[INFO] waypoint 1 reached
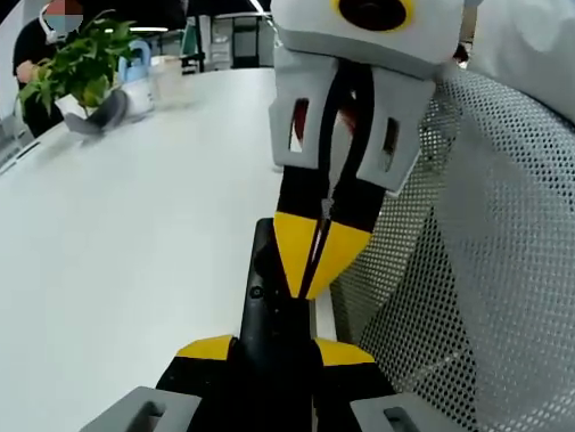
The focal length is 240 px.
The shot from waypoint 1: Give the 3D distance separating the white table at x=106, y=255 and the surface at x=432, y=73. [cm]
25.9cm.
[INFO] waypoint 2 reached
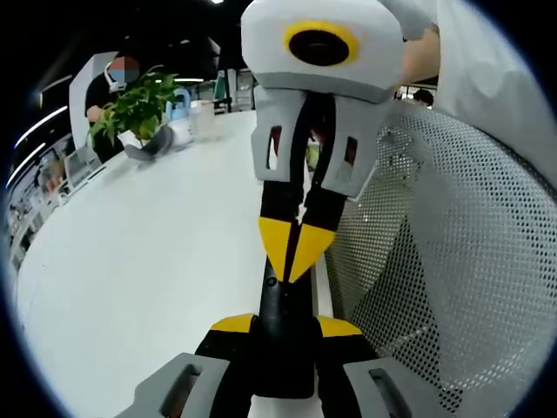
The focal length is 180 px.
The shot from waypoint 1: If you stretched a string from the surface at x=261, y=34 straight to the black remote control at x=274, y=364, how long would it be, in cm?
649.6cm.
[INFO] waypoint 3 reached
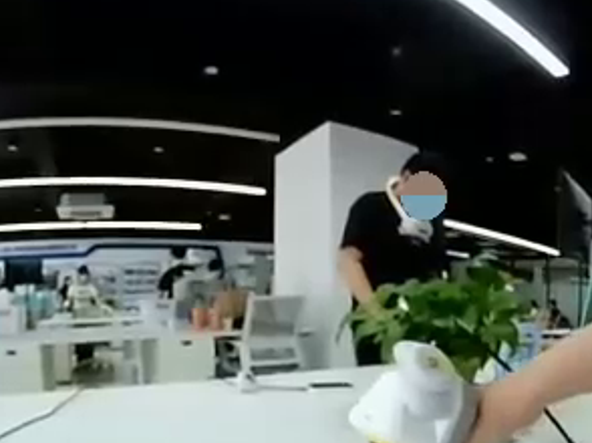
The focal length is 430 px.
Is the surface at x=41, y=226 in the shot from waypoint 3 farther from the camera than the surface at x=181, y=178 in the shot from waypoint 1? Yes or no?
Yes.
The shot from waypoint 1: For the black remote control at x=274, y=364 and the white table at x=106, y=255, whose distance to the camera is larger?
The white table.
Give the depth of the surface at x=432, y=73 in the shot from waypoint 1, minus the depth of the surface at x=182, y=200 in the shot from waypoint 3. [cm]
-503.9cm.
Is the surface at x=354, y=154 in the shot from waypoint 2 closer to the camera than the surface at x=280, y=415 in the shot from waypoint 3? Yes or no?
Yes.
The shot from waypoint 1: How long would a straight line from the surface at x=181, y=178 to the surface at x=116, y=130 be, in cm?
34.9cm.
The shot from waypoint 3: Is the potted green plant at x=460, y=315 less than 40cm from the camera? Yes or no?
No.
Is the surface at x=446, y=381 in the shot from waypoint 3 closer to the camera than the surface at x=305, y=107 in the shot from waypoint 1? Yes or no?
No.
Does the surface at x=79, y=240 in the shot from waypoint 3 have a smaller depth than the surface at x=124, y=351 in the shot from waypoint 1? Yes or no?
No.
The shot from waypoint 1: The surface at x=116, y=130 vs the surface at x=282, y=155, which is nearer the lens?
The surface at x=282, y=155.
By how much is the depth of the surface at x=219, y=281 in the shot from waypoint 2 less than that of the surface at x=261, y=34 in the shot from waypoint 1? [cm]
454.5cm.
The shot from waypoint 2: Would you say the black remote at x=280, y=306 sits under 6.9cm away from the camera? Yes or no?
No.
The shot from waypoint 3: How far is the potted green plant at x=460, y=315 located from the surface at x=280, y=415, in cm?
40.6cm.
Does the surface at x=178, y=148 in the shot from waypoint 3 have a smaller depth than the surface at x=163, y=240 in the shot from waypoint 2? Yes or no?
No.
